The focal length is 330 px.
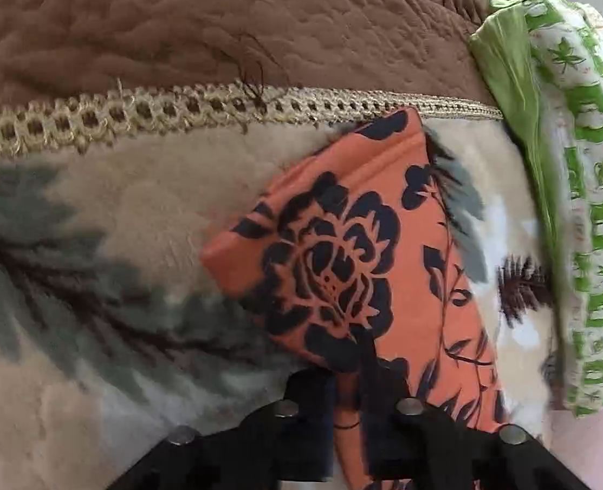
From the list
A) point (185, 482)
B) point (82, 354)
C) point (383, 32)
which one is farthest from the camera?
point (383, 32)

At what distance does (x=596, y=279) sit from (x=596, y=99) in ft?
0.59

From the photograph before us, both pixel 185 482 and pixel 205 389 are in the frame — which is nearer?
pixel 185 482

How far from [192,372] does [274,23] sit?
0.15 metres

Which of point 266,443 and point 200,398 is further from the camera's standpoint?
point 200,398

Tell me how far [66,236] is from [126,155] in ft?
0.10

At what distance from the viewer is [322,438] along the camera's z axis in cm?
7.5

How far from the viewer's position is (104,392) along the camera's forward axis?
8.1cm

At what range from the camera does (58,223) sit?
0.256 ft

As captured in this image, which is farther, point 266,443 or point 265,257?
point 265,257

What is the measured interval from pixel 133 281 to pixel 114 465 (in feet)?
0.20

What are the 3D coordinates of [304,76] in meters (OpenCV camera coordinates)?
(0.000, -0.079, 0.141)

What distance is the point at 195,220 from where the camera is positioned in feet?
0.35

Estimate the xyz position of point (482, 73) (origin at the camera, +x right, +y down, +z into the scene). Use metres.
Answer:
(0.161, -0.162, 0.244)

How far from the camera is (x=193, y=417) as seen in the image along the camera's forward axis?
0.309ft

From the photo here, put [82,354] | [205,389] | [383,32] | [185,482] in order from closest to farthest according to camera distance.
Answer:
[185,482], [82,354], [205,389], [383,32]

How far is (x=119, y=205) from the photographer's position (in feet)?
0.30

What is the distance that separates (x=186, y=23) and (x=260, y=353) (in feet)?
0.42

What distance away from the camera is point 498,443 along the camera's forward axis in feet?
0.20

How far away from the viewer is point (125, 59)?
3.51 inches

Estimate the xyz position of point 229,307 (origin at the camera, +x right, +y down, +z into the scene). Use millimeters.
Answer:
(-24, 20, 108)

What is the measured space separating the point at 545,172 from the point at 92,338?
33.0 centimetres

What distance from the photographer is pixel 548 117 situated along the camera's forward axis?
0.688 feet
